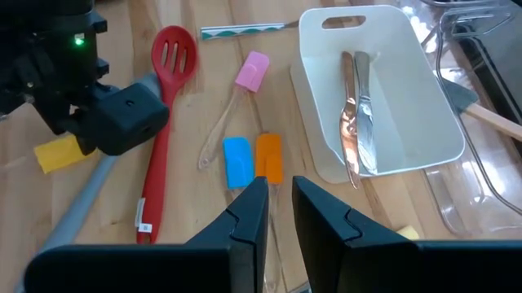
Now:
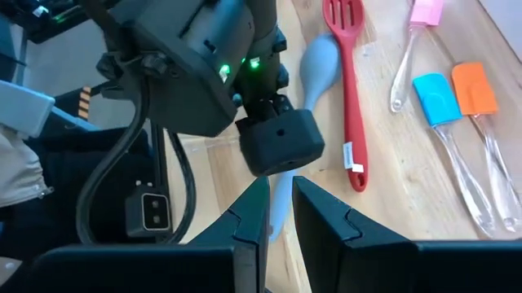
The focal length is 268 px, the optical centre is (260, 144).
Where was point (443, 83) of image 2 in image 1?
[247, 149]
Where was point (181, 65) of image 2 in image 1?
moved
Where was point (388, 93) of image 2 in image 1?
[200, 148]
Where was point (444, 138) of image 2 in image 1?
hidden
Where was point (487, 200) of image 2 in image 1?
hidden
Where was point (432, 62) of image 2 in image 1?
[244, 126]
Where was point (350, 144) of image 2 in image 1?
[143, 200]
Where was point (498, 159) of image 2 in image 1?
[274, 227]
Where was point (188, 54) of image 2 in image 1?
moved
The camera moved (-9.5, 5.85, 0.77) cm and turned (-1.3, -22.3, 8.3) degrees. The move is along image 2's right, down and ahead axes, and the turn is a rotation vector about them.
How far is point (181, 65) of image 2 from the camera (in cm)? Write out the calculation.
Match in image 1: it moved, so can't triangulate
Depth ≈ 11.9 cm
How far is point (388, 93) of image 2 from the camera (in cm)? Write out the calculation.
Match in image 1: (200, 148)
Lens distortion: small
With the camera's turn undone = (200, 148) rotated by (1.3, 22.3, -8.3) degrees = (306, 143)
Shift in x = 306 − 388 = -82 px
Pixels from centre = 306 − 260 = 46 px
Depth = (focal length × move right − pixels from centre × move ahead) / shift = (268 × (-9.5) − 46 × 0.77) / (-82) = (-2546 − 35.42) / (-82) = -2581.42 / (-82) = 31.5 cm
